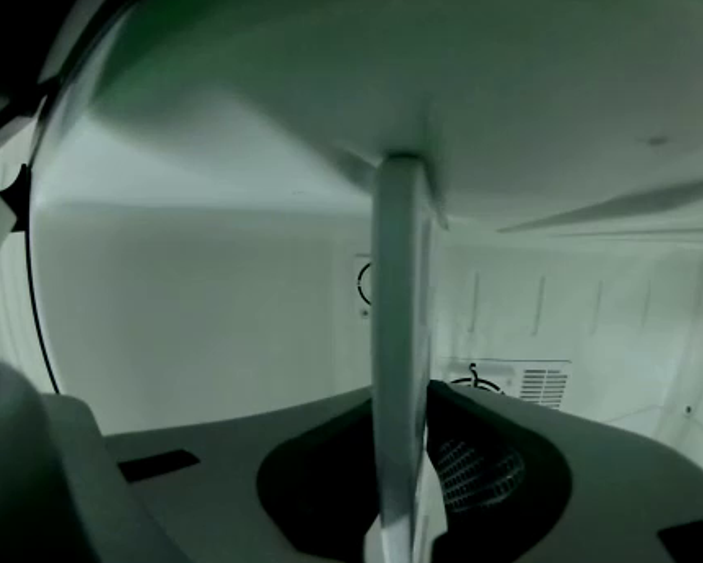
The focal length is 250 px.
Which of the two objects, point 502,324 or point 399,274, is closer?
point 399,274

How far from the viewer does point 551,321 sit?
16.2 cm

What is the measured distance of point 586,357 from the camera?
0.15 m

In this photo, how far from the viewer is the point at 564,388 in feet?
0.54

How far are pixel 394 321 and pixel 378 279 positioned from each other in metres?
0.01

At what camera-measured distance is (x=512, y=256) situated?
166mm

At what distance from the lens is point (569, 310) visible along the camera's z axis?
15.4cm

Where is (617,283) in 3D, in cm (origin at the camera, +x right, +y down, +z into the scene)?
(21.9, 0.8, 13.2)

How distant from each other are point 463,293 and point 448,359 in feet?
0.20

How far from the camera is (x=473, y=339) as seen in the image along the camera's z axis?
190 mm

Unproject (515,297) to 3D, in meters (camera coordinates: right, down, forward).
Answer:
(0.131, 0.015, 0.170)

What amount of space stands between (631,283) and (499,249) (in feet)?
0.43

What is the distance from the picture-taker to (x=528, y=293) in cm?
16.6

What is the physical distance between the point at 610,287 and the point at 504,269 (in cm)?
10.1

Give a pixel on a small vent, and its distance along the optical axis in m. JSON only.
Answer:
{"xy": [543, 383], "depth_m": 0.172}

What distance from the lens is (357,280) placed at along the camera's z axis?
0.736 feet

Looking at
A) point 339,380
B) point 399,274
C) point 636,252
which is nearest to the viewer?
point 399,274

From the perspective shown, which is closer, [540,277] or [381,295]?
[381,295]

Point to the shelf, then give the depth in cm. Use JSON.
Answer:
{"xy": [401, 334], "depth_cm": 6.3}
